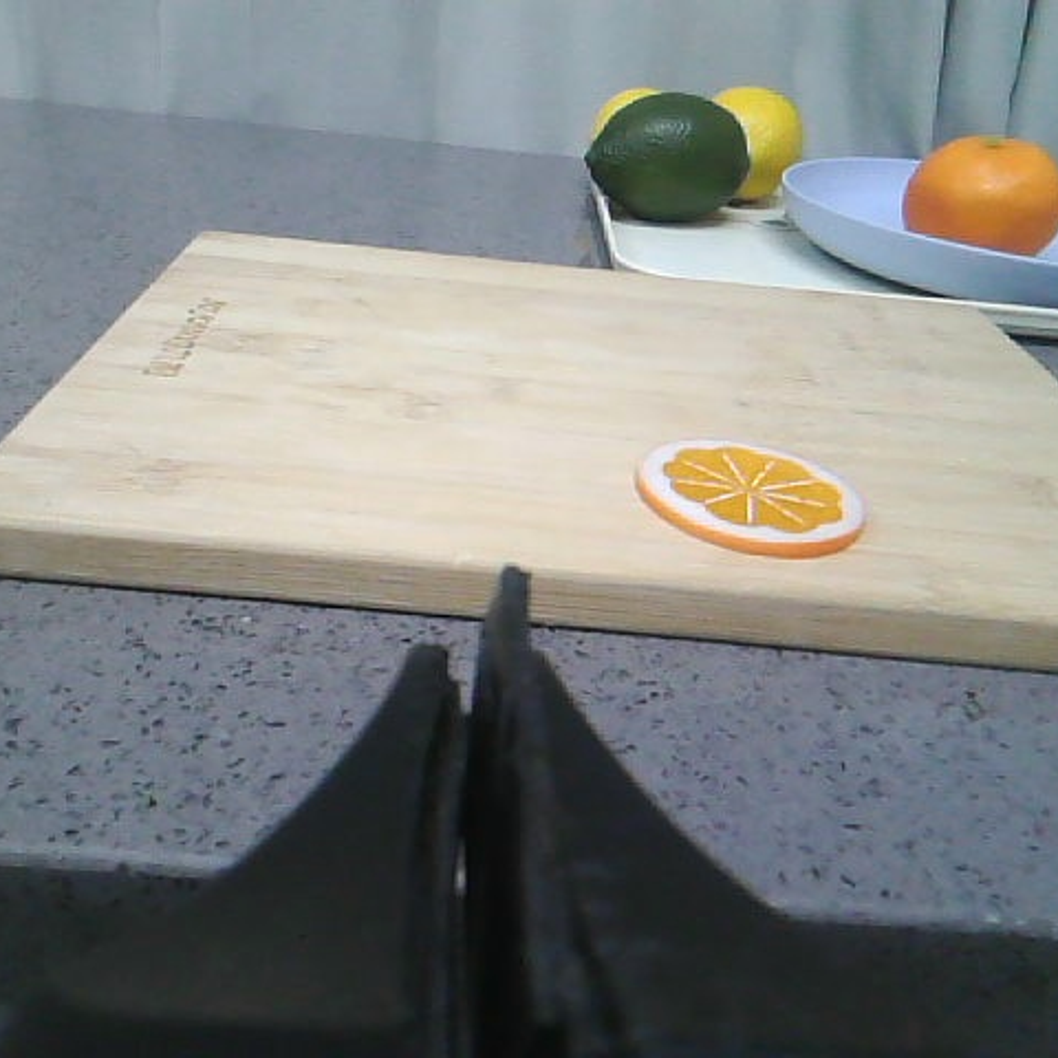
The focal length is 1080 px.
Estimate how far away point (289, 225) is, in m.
0.538
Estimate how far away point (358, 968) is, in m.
0.061
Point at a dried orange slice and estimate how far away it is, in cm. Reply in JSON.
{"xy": [746, 497], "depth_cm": 28.0}
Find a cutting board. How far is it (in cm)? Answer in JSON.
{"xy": [311, 419], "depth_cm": 30.7}
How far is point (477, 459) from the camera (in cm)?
29.5
